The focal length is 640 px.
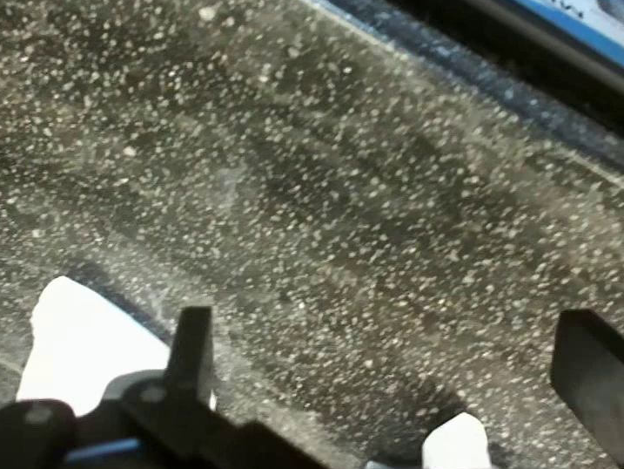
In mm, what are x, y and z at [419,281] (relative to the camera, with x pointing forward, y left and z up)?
(271, -44, -20)

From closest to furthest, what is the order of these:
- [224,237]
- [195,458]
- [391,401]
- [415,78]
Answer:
[195,458] < [415,78] < [224,237] < [391,401]

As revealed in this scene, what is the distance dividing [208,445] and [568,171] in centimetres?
17.9

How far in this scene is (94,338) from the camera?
30.6 cm

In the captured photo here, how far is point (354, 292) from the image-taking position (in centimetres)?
28.3

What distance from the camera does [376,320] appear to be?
0.289 meters

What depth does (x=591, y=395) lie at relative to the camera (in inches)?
5.80

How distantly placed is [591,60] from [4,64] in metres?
0.313

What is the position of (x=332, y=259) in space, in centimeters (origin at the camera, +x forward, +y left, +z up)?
(27.6, -0.9, -1.1)

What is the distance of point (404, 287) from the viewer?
10.79 inches

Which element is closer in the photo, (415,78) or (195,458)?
(195,458)

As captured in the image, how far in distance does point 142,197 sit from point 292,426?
152 mm

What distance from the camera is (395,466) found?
0.342m

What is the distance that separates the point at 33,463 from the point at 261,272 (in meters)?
0.202

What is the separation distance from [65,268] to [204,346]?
8.61 inches

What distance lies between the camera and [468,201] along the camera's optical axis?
0.800 ft

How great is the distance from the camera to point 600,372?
0.470 feet

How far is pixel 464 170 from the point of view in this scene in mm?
238

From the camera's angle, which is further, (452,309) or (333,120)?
(452,309)

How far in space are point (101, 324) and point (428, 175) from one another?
0.564 ft

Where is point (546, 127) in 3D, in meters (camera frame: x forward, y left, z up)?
(0.224, -0.079, 0.036)

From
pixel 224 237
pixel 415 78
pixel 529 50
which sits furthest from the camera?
pixel 529 50

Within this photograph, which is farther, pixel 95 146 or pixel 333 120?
pixel 95 146
